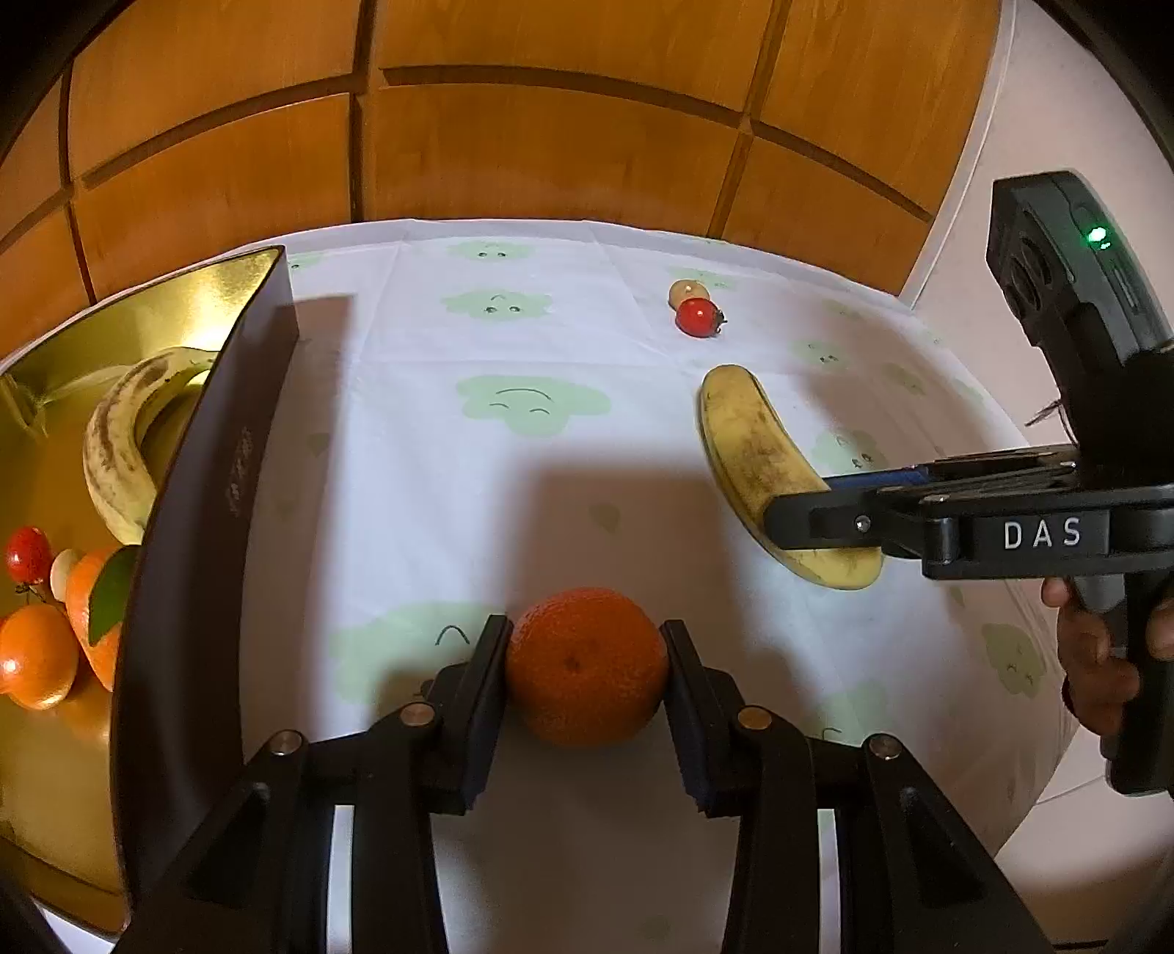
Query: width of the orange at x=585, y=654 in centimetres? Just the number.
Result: 3.7
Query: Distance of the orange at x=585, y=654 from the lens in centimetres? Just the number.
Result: 9.3
